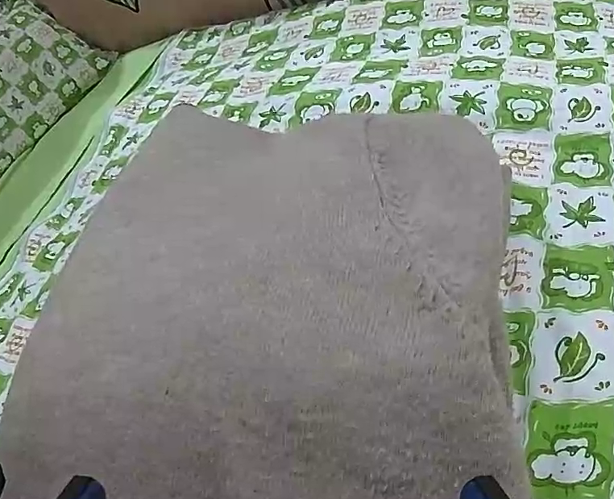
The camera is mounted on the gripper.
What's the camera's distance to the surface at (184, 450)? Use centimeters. about 15.6 centimeters
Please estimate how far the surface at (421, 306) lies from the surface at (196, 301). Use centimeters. about 9.4 centimeters
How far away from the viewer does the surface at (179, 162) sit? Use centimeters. about 29.1 centimeters
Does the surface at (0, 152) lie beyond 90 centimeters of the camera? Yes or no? no
